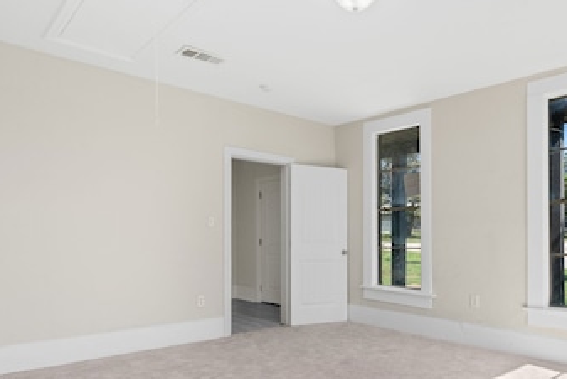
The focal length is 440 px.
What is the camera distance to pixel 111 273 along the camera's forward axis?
4.38m

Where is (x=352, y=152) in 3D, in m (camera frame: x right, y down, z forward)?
(0.97, -0.48, 5.99)

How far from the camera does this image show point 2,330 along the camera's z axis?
3.79 metres

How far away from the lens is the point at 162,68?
4488 millimetres

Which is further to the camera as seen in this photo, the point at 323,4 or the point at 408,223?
the point at 408,223

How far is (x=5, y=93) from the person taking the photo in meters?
4.07

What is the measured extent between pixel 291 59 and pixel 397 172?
7.29 feet

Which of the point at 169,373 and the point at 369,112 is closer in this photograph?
the point at 169,373

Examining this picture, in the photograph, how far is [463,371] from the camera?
132 inches

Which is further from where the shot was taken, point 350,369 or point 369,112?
point 369,112

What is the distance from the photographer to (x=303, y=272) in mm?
5540

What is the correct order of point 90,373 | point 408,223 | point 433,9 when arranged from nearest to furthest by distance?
point 433,9 → point 90,373 → point 408,223

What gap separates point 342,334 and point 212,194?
218 centimetres

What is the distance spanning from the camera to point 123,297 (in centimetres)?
441

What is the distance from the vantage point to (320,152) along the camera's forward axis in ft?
20.1

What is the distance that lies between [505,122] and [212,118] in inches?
123

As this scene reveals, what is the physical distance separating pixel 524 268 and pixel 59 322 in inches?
169

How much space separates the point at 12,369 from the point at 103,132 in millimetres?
2201

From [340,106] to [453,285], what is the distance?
248cm

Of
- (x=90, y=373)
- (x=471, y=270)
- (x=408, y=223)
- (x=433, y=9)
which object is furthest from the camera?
(x=408, y=223)

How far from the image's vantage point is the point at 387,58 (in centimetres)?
392

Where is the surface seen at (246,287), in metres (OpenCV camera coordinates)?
(-0.62, 1.80, 7.96)

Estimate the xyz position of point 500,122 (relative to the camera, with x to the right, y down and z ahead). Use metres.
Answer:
(2.20, -0.67, 4.29)
